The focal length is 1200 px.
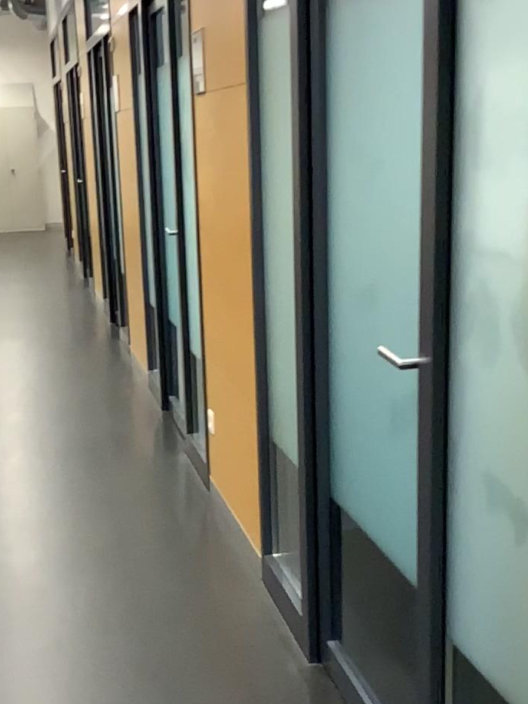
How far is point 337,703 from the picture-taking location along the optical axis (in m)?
3.07

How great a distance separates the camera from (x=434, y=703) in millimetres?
2874

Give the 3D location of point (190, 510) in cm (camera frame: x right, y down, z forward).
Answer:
(-29, 62, 462)

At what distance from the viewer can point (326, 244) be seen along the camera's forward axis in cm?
317

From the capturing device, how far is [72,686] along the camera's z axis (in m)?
3.16

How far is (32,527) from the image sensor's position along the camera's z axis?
4.43m

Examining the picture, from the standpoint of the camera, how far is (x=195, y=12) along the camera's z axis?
13.5ft

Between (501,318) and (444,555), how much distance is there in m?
0.50

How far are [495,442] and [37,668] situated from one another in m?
1.77

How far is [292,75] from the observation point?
119 inches

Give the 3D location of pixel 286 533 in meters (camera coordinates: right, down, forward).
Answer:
(0.07, 0.52, 3.43)

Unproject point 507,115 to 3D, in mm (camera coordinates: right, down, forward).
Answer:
(374, -364, 1914)

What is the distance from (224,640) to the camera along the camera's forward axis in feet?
11.3

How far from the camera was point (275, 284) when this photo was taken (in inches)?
127
